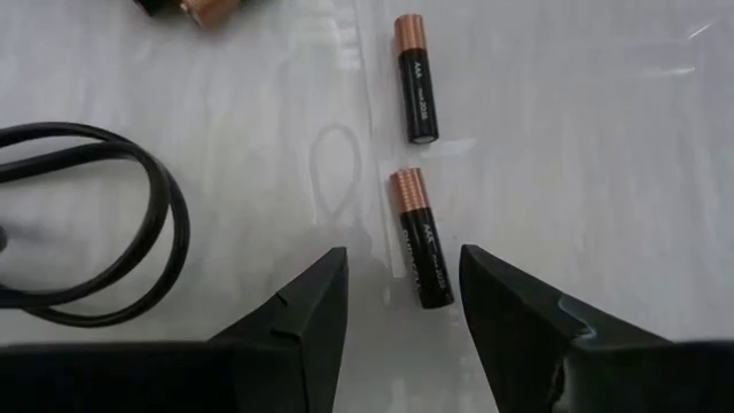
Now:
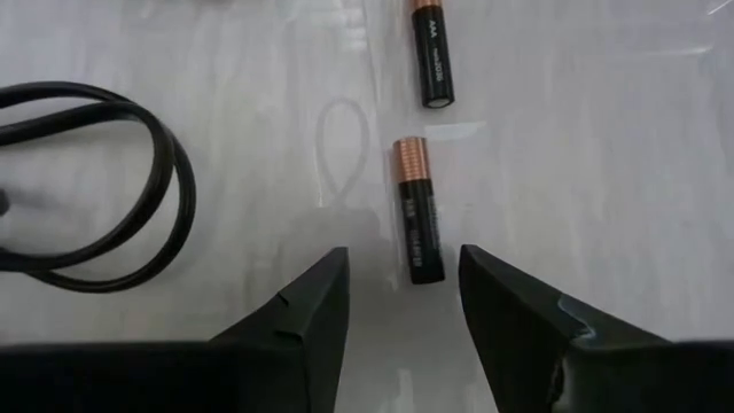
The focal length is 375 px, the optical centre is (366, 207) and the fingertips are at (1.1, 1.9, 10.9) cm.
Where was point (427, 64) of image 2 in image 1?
[412, 104]
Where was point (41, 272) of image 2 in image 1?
[39, 308]
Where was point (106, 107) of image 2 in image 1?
[102, 147]
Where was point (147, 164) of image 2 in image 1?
[143, 202]
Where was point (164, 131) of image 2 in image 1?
[160, 169]
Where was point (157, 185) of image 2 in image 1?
[153, 222]
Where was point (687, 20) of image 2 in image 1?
[672, 40]
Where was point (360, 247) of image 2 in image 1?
[357, 266]
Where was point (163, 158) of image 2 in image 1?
[158, 195]
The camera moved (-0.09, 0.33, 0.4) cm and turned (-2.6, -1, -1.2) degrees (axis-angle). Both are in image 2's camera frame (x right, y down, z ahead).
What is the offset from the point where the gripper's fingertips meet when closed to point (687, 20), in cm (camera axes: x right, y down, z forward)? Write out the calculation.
Same point in image 1: (672, 40)
Lens distortion: small
Without the rotation = (672, 40) rotated by (2.6, 1, 1.2) degrees = (694, 23)
Shift in x = 694 − 687 = 7 px, too small to triangulate
Estimated depth ≈ 14.1 cm
Right of the camera = (x − centre x) × depth ÷ focal length = (687 − 366) × 14.1 ÷ 375 = 12.1 cm
Down from the camera = (y − centre y) × depth ÷ focal length = (20 − 207) × 14.1 ÷ 375 = -7.0 cm
From the fingertips = (right, down, depth) − fingertips = (12.1, -7.0, 14.1) − (1.1, 1.9, 10.9) = (11.0, -8.9, 3.2) cm
Would closing now pinch that exact spot? no
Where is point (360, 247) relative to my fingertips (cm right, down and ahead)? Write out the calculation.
Same point in image 1: (357, 266)
Lens distortion: small
Without the rotation = (357, 266) rotated by (2.6, 1, 1.2) degrees = (363, 249)
Shift in x = 363 − 360 = 3 px, too small to triangulate
Estimated depth ≈ 11.6 cm
Right of the camera = (x − centre x) × depth ÷ focal length = (360 − 366) × 11.6 ÷ 375 = -0.2 cm
Down from the camera = (y − centre y) × depth ÷ focal length = (247 − 207) × 11.6 ÷ 375 = 1.2 cm
From the fingertips = (right, down, depth) − fingertips = (-0.2, 1.2, 11.6) − (1.1, 1.9, 10.9) = (-1.3, -0.7, 0.7) cm
Would closing now pinch that exact spot? maybe
